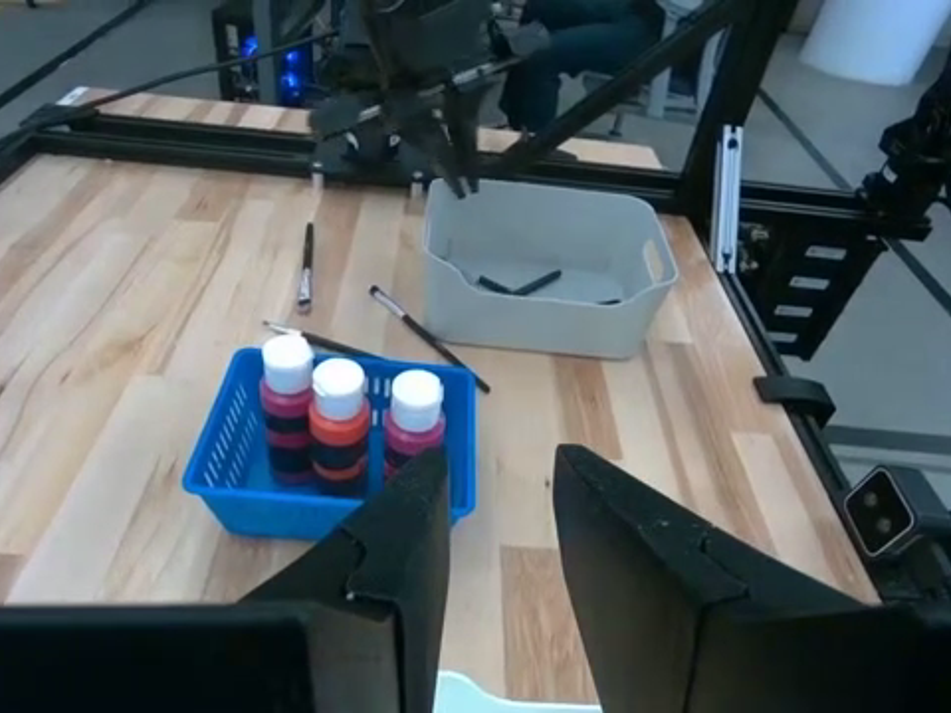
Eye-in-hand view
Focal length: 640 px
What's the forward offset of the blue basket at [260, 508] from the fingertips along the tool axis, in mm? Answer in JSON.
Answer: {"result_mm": 197}
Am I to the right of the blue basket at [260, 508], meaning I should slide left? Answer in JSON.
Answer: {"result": true}
